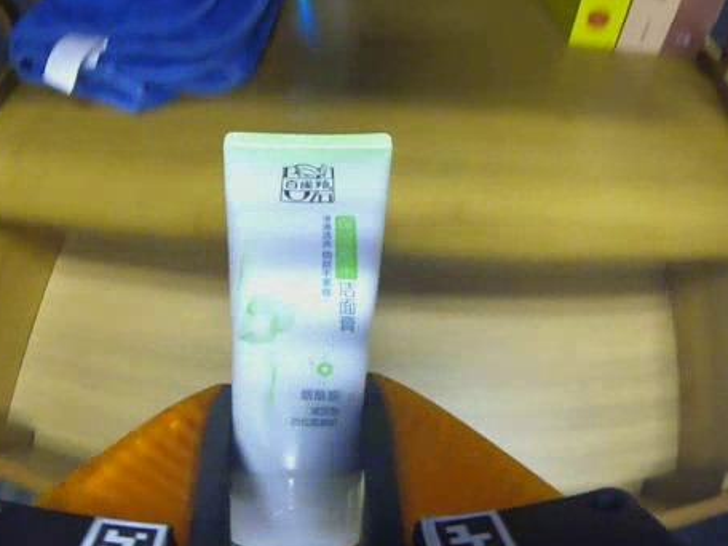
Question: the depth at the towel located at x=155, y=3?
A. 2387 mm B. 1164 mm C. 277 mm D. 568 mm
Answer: C

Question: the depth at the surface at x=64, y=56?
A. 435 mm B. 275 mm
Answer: B

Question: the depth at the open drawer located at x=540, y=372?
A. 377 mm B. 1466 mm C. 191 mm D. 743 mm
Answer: A

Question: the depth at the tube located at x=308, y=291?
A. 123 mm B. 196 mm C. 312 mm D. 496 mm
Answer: A

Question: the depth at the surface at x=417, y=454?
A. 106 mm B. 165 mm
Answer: A

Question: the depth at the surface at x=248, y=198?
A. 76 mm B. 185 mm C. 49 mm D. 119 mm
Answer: D

